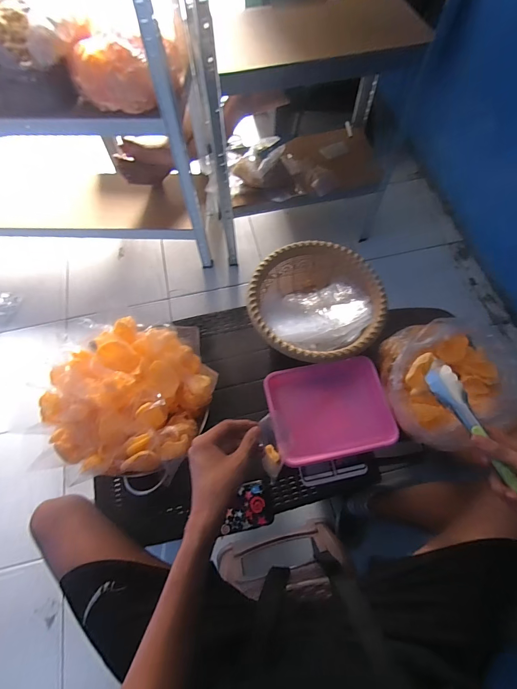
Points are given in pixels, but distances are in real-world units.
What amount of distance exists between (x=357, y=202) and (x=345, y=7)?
0.622 meters

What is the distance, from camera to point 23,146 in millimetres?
1731

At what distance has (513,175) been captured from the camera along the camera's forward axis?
1.140m

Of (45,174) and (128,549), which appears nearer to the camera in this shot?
(128,549)

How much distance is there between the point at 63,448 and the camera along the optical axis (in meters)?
0.577

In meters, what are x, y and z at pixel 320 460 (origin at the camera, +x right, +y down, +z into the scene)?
(0.116, 0.216, 0.627)

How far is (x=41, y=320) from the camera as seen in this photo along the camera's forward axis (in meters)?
1.371

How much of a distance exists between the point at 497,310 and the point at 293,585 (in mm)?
1376

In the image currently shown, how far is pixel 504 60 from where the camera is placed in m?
1.012

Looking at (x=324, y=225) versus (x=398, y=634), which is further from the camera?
(x=324, y=225)

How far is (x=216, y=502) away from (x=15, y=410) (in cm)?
126.2

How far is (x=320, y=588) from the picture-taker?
57.8 cm

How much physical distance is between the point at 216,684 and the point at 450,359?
63.6 cm

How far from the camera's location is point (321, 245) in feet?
2.423

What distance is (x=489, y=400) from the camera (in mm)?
620

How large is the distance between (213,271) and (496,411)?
1.118 metres

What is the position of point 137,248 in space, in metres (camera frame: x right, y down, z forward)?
(-0.539, -0.427, 1.499)

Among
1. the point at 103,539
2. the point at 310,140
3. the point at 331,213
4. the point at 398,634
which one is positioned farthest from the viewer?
the point at 331,213

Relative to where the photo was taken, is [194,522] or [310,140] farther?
[310,140]

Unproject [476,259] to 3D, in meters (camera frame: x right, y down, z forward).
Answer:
(0.946, -0.368, 1.462)

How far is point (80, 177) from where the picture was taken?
2016 mm

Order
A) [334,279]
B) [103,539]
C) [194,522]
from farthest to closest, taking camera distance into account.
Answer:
[334,279]
[103,539]
[194,522]

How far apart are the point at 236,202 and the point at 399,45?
700 mm
